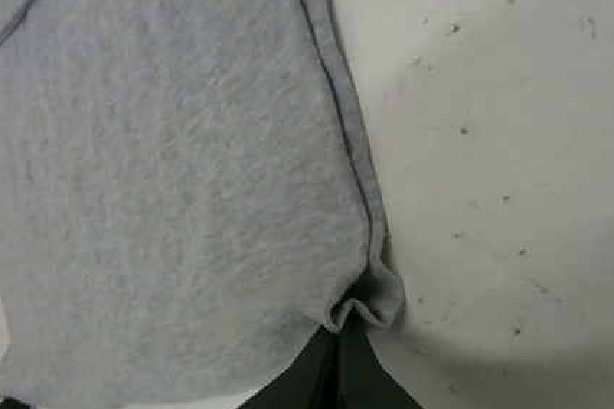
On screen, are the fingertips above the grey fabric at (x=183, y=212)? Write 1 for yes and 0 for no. 0.
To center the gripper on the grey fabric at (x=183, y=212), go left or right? Left.
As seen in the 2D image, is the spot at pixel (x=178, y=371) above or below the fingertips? Below.
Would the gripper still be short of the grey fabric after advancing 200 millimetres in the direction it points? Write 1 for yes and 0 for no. 0
